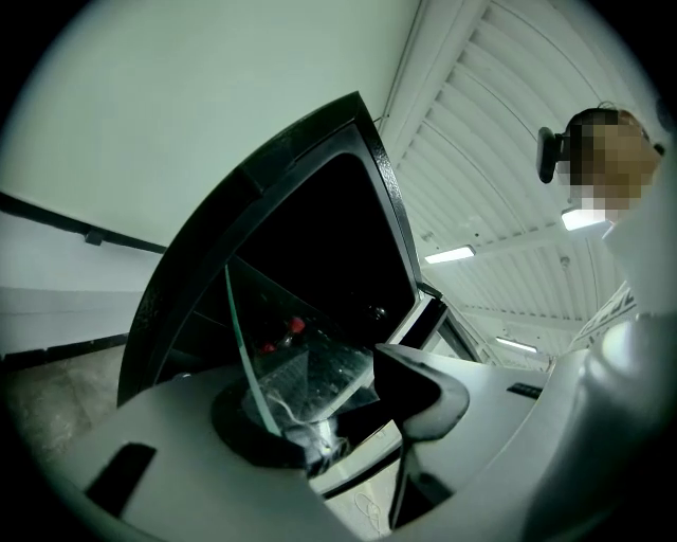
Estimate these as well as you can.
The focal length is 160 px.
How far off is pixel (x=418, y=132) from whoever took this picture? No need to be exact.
Roughly 131 cm from the viewpoint.
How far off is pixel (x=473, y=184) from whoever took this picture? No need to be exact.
Roughly 134 cm from the viewpoint.
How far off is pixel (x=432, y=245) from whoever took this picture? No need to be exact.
Roughly 278 cm from the viewpoint.
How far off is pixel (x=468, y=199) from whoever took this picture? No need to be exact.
Roughly 154 cm from the viewpoint.
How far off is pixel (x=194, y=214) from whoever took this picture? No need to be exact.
Roughly 7 cm from the viewpoint.
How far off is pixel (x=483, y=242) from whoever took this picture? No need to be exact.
Roughly 180 cm from the viewpoint.
